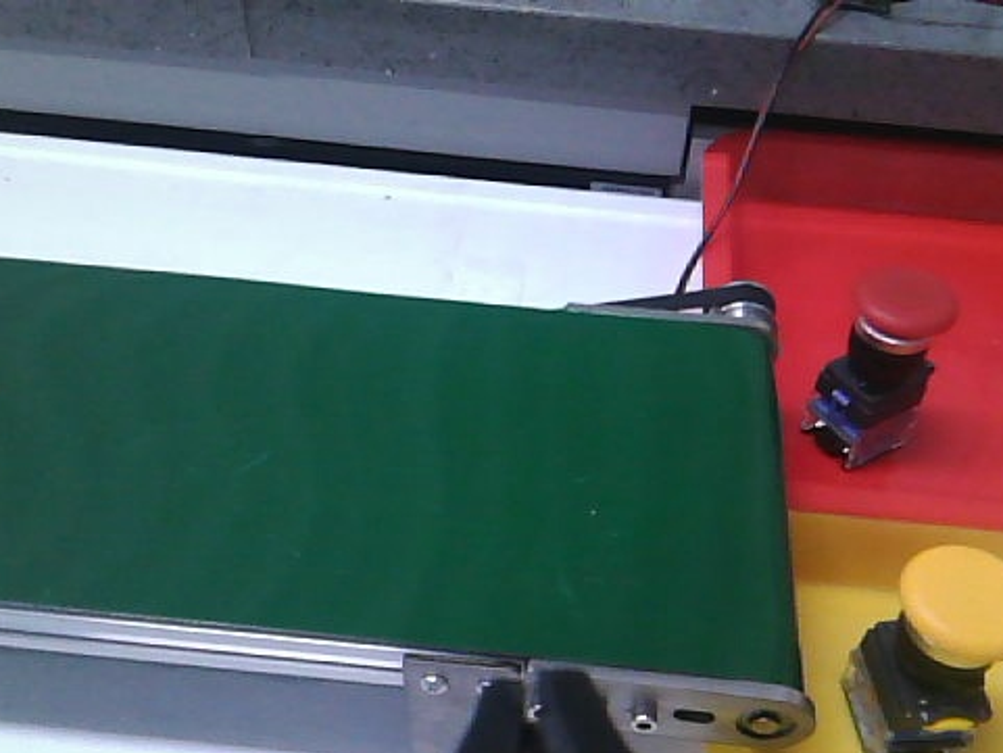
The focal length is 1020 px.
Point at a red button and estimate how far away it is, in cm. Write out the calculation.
Position in the image: (906, 303)
Edges: (858, 303), (958, 303)
Size in the image = 958 - 858 = 100 px
True size: about 3.5 cm
Depth = focal length * true size / size in the image = 1020 * 3.5 / 100 = 35.7 cm
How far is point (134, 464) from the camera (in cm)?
32.1
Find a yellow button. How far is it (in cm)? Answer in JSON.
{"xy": [972, 610], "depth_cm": 28.6}
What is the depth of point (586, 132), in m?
0.529
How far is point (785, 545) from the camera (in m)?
0.311
